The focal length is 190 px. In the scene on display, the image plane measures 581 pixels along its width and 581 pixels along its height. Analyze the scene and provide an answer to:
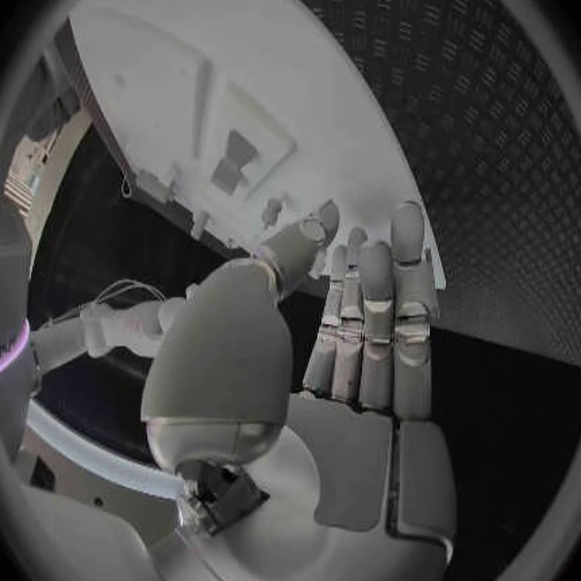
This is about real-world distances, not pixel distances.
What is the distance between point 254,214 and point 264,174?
0.289 feet

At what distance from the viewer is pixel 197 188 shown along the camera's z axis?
22.2cm

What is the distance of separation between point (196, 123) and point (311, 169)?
3.68 inches

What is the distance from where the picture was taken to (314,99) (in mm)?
73

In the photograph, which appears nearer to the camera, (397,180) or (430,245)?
(397,180)

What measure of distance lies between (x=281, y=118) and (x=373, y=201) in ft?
0.249

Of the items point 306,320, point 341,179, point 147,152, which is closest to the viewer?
point 341,179

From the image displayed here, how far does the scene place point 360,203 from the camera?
0.124 metres

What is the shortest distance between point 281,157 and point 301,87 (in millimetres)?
40

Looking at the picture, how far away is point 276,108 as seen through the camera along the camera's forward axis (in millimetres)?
85

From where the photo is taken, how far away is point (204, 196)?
228mm

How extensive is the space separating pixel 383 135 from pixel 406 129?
0.012 m

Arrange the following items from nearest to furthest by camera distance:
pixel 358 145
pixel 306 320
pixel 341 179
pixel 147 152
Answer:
pixel 358 145 < pixel 341 179 < pixel 147 152 < pixel 306 320

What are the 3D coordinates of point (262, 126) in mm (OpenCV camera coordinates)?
(-16, -76, 90)

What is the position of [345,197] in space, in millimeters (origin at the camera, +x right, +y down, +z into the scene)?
(41, -56, 126)

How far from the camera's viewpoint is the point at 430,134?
6.0 cm

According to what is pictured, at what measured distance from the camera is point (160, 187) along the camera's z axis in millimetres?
228

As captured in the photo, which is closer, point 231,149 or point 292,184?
point 231,149

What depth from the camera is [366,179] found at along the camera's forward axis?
0.337 feet

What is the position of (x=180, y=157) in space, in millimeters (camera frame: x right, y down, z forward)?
(-122, -117, 160)

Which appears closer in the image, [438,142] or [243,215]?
[438,142]

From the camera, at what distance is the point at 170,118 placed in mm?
105

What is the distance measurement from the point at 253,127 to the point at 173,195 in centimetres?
28.8
